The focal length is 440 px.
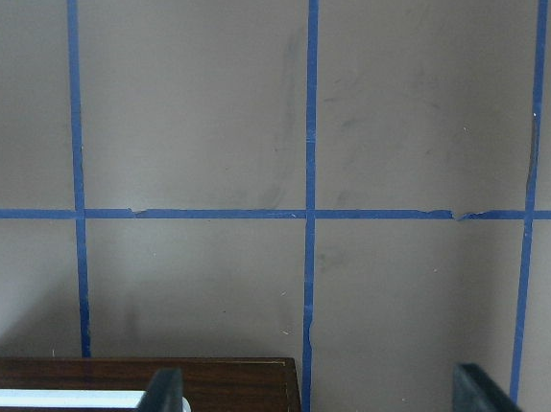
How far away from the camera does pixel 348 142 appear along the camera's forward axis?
0.468m

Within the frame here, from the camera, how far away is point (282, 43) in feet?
1.496

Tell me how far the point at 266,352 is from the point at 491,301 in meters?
0.257

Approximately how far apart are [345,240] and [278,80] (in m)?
0.184

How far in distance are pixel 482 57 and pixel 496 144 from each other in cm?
9.2

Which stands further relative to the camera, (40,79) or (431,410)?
(431,410)

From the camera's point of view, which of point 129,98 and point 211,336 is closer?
point 129,98

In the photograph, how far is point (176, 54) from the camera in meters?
0.457

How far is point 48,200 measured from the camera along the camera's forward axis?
47.3 centimetres

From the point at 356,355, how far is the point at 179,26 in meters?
0.401

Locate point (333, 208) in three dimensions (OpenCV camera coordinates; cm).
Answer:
(6.2, 0.3, 47.6)

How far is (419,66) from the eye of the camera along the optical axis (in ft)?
1.507

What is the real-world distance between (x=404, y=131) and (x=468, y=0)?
0.147 meters

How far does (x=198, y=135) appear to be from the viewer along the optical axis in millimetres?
466

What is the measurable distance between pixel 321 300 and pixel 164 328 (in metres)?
0.175

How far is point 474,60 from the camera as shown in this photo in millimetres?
459

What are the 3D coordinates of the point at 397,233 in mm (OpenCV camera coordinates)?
(133, 30, 480)

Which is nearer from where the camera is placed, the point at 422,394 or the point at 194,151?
the point at 194,151

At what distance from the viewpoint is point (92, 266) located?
48.1 centimetres

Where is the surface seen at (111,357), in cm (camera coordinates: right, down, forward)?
(-17.9, 16.7, 48.8)

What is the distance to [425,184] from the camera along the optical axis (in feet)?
1.555
